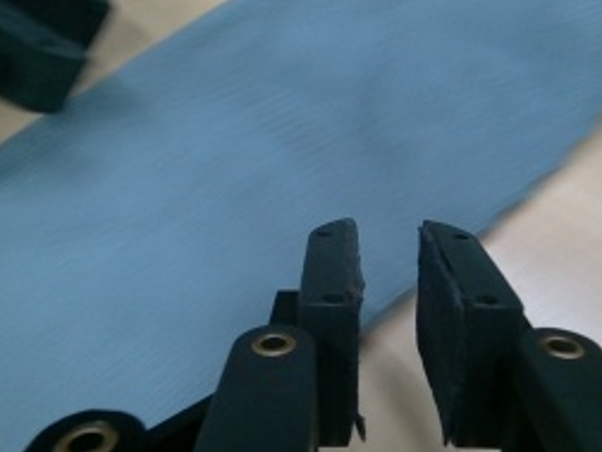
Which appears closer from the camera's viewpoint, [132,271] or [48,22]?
[132,271]

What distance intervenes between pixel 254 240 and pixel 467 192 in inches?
2.42

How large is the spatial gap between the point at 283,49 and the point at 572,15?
0.10 metres

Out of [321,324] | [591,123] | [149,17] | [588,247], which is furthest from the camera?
[149,17]

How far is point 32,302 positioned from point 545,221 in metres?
0.14

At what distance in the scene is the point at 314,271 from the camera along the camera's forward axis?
0.262ft

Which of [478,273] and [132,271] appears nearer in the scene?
[478,273]

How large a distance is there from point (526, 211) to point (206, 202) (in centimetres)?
9.1

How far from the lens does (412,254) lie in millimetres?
129

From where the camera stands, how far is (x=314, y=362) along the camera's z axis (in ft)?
0.21

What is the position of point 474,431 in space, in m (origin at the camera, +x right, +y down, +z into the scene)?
(0.025, 0.030, 0.071)

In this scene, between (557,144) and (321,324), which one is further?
(557,144)

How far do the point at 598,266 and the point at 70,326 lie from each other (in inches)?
5.49

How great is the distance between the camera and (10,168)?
0.17 m

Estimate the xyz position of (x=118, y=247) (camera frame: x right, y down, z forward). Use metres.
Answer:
(-0.051, 0.006, 0.152)

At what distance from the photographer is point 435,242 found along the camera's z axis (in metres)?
0.09

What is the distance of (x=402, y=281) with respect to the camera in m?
0.12

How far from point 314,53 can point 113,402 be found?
0.13 m

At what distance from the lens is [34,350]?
0.14m

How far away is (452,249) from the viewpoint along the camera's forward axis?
0.09m

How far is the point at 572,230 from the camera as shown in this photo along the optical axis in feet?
0.44

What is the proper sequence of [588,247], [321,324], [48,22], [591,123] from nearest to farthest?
1. [321,324]
2. [588,247]
3. [591,123]
4. [48,22]

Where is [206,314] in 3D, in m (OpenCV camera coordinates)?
(-0.024, 0.023, 0.137)
